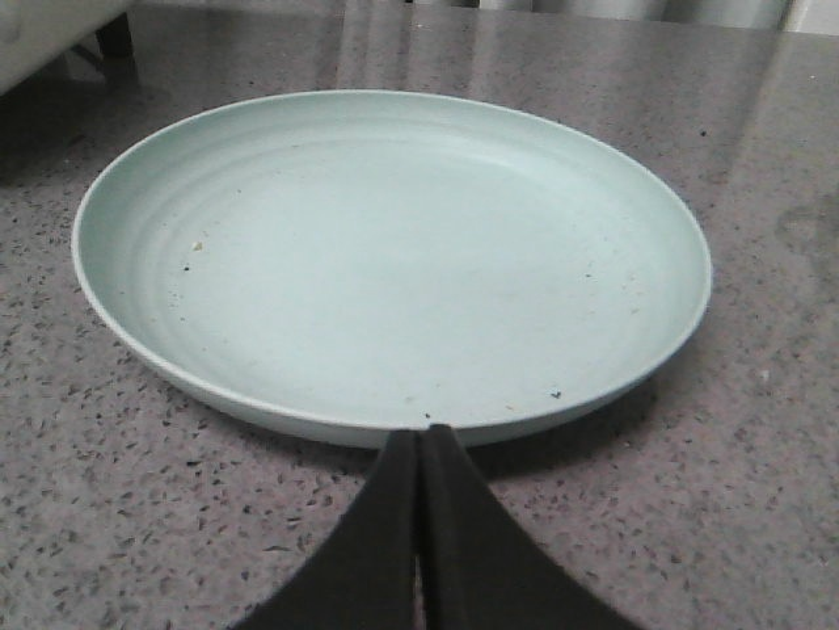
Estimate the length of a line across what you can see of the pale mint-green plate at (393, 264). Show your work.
Physical size ≈ 18.4 cm
Edge pixels: (75, 269), (711, 269)
Size in the image = 711 - 75 = 636 px
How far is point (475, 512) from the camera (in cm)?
8.3
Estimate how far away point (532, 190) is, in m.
0.274
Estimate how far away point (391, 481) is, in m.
0.092
